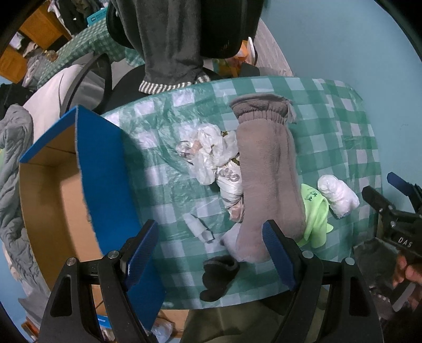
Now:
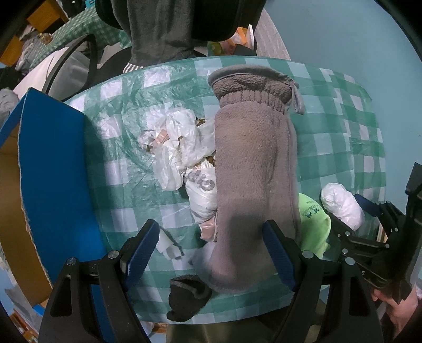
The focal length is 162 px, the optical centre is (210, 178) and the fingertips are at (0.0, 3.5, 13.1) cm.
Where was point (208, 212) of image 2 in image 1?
[236, 197]
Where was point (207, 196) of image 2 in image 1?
[235, 186]
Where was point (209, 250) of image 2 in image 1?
[236, 230]
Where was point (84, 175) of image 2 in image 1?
[125, 179]
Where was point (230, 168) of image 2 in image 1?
[249, 165]
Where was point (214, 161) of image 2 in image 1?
[237, 162]
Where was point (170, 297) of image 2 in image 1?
[204, 276]
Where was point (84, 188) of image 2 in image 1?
[126, 190]
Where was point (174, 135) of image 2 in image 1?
[206, 144]
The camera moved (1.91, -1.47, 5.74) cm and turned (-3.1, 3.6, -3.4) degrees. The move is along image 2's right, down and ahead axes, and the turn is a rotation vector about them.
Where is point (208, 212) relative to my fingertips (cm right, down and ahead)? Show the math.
Same point in image 1: (236, 197)
Lens distortion: small
Without the rotation = (236, 197) rotated by (3.1, -3.6, 3.4) degrees = (225, 189)
Parallax in y = 189 - 212 = -23 px
Pixels from centre = 189 - 178 = 11 px
Depth = (focal length * move down - pixels from centre * move ahead) / parallax = (162 * (-1.47) - 11 * 5.74) / (-23) = (-238.14 - 63.14) / (-23) = -301.28 / (-23) = 13.1 cm
Right of the camera = (x - centre x) * depth / focal length = (208 - 210) * 13.1 / 162 = -0.2 cm
Down from the camera = (y - centre y) * depth / focal length = (212 - 178) * 13.1 / 162 = 2.7 cm
From the fingertips = (right, down, depth) - fingertips = (-0.2, 2.7, 13.1) - (0.0, 3.5, 13.1) = (-0.2, -0.8, 0.0) cm
Would the fingertips close on that exact spot? yes
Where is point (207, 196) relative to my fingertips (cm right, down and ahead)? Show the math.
Same point in image 1: (235, 186)
Lens distortion: small
Without the rotation = (235, 186) rotated by (3.1, -3.6, 3.4) degrees = (224, 178)
Parallax in y = 178 - 196 = -18 px
Pixels from centre = 178 - 178 = 0 px
Depth = (focal length * move down - pixels from centre * move ahead) / parallax = (162 * (-1.47) - 0 * 5.74) / (-18) = (-238.14 - 0) / (-18) = -238.14 / (-18) = 13.2 cm
Right of the camera = (x - centre x) * depth / focal length = (207 - 210) * 13.2 / 162 = -0.2 cm
Down from the camera = (y - centre y) * depth / focal length = (196 - 178) * 13.2 / 162 = 1.5 cm
From the fingertips = (right, down, depth) - fingertips = (-0.2, 1.5, 13.2) - (0.0, 3.5, 13.1) = (-0.2, -2.0, 0.1) cm
Would the fingertips close on that exact spot? no
